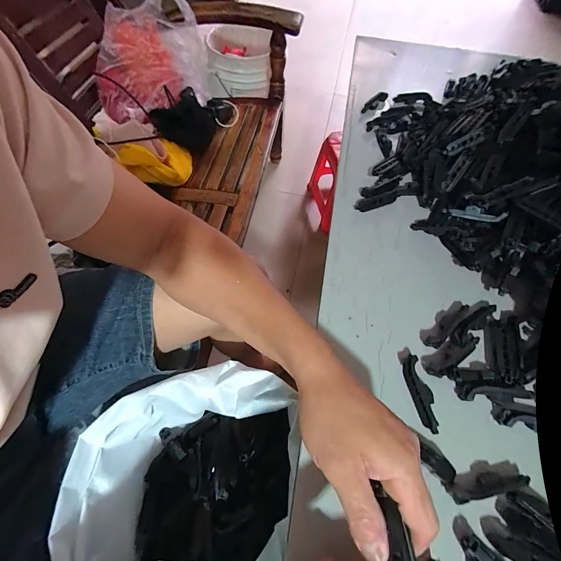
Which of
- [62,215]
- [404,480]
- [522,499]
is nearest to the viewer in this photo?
[404,480]

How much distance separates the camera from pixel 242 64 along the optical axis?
3.589ft

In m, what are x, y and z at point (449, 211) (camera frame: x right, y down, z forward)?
(0.234, -0.095, 0.407)

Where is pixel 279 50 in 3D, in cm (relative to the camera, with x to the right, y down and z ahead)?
(-0.3, -69.8, 89.3)

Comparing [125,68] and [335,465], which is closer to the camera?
[335,465]

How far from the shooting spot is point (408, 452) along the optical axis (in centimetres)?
20.0

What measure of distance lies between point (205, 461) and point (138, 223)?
36.4 centimetres

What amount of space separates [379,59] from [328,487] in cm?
87.9

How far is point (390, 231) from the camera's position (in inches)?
16.58

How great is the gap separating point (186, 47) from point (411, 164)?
0.81 meters

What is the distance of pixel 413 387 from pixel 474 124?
1.352 ft

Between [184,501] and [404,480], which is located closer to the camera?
[404,480]

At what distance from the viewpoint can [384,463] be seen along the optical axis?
19.5cm

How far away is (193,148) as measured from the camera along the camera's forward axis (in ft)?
2.88

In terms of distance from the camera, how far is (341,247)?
40.6cm

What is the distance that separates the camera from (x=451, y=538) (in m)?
0.25

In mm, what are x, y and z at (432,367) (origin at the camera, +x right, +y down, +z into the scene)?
(162, 93, 314)

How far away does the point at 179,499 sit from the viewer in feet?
1.38

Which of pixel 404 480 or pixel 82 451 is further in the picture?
pixel 82 451

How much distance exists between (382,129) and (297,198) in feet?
2.22

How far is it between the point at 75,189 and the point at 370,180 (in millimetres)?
396

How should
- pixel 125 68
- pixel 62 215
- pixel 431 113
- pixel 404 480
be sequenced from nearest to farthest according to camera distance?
pixel 404 480, pixel 62 215, pixel 431 113, pixel 125 68

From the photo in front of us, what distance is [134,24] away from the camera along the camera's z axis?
795mm
